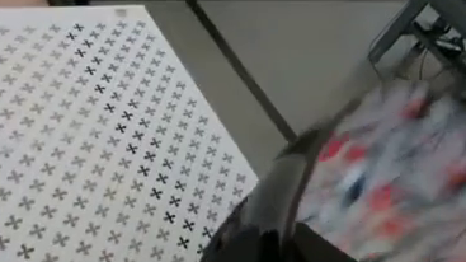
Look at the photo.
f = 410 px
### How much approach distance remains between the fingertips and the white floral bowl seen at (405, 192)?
0.055 metres

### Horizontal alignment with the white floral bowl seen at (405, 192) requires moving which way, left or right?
right

